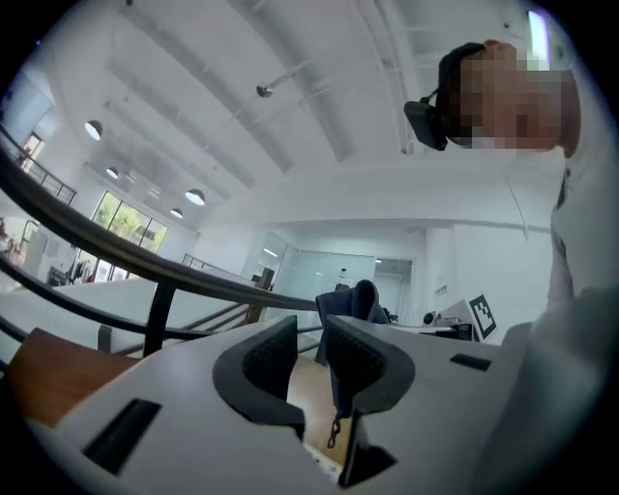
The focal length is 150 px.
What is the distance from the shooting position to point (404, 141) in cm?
214.0

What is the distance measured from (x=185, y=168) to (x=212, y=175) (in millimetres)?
1090

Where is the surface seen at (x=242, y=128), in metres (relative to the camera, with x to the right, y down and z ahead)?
(-1.638, -2.907, 2.758)

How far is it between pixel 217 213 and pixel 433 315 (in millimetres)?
6722

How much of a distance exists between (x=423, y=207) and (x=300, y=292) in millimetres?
4151

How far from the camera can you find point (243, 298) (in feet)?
1.962

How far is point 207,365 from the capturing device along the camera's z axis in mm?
40

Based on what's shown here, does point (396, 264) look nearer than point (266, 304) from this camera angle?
No

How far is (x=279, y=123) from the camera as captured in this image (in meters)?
2.684

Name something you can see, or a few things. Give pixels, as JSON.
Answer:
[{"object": "cloth", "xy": [353, 301]}]

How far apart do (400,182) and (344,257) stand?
2898mm

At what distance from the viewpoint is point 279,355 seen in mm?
71

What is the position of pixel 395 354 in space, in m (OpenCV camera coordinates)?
(0.038, 0.048, 0.052)

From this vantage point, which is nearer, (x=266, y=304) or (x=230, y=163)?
(x=266, y=304)

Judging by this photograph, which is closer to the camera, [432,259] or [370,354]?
[370,354]

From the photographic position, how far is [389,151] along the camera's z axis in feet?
8.589

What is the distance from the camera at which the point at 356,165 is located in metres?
2.899

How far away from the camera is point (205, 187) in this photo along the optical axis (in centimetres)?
461.0
